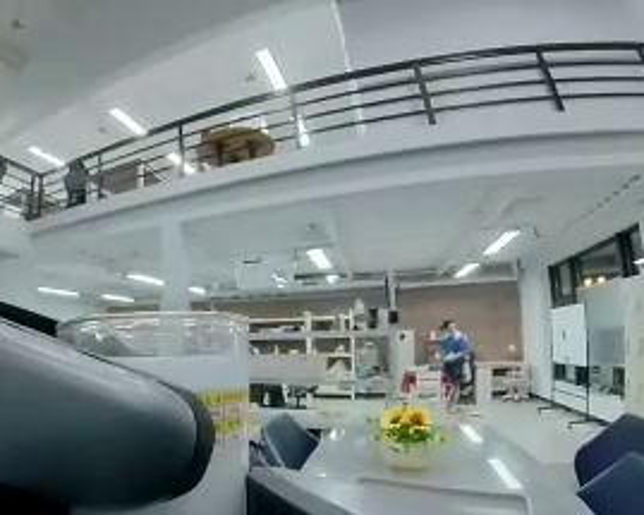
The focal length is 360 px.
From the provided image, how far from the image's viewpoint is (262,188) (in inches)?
137.99

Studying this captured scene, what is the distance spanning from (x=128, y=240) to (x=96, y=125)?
313.4 cm

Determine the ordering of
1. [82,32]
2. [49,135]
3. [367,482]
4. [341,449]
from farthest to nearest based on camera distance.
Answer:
[49,135] > [82,32] > [341,449] > [367,482]

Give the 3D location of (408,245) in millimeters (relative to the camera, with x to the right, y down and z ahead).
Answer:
(1367, -192, 6185)

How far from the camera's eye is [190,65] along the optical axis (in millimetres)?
4921

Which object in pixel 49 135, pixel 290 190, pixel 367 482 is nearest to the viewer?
pixel 367 482

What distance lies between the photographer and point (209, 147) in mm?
3928

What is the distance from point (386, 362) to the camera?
358.9 cm

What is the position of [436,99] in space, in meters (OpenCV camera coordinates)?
(1.200, -1.523, 3.732)

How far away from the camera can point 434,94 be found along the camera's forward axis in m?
3.673

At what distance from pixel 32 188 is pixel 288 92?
12.686ft

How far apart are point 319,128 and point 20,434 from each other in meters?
4.074

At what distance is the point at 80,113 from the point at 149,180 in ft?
9.086

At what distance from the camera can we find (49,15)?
354.7cm

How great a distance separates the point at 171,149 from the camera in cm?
404.1

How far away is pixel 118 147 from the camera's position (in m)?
4.084

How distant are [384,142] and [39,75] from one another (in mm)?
5256

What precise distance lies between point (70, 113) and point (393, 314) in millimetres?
5933

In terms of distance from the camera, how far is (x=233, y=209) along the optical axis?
11.545ft

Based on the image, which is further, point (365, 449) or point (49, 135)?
point (49, 135)

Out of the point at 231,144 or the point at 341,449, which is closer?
the point at 341,449

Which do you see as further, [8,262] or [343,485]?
[8,262]

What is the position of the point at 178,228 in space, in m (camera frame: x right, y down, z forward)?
(-1.447, -0.321, 3.564)
